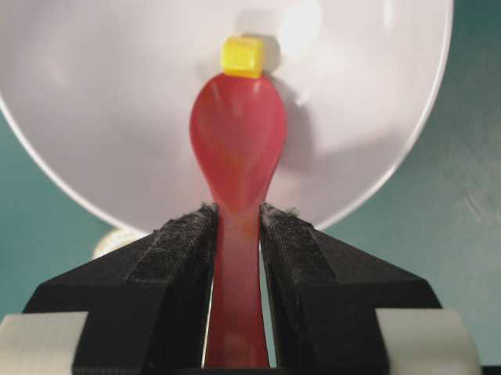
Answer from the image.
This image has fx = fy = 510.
how wide would u say the tiny yellow block is 17 millimetres.
Between the tiny yellow block located at (241, 57) and the large white bowl located at (95, 117), what's the distance? 62 millimetres.
